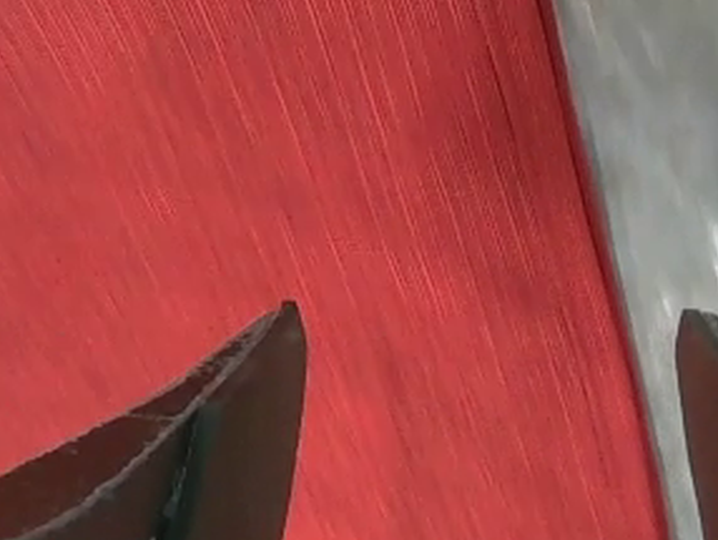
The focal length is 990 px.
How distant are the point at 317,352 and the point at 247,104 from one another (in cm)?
5.4

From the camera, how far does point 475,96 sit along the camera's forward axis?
0.580 feet

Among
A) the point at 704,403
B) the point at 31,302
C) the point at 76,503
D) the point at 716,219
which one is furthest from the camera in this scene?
the point at 31,302

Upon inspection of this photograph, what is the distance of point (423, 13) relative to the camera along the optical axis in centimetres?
17.3

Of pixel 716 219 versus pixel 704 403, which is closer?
pixel 704 403

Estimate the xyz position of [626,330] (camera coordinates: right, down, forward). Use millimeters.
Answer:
(53, 12, 190)

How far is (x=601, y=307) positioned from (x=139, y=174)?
0.310 feet

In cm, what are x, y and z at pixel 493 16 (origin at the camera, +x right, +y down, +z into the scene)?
(2.4, -4.5, 17.0)

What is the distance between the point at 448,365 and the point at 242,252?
0.047 metres

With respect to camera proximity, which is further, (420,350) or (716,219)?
(420,350)

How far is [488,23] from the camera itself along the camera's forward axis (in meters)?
0.170

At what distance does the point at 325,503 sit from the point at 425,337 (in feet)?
0.163

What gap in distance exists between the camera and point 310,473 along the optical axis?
0.223 m

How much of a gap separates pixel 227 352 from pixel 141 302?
88 mm

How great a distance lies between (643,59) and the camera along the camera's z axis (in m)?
0.166

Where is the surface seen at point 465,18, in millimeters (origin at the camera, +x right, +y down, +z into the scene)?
(19, -45, 171)

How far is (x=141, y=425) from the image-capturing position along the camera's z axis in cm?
10.5

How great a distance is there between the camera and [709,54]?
0.163 meters

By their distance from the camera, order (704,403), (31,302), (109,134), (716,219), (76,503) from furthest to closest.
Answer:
(31,302), (109,134), (716,219), (704,403), (76,503)

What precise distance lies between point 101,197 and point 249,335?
7.9cm

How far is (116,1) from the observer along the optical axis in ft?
0.610

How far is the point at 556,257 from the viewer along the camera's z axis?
0.187 meters

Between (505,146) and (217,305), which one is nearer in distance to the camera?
(505,146)
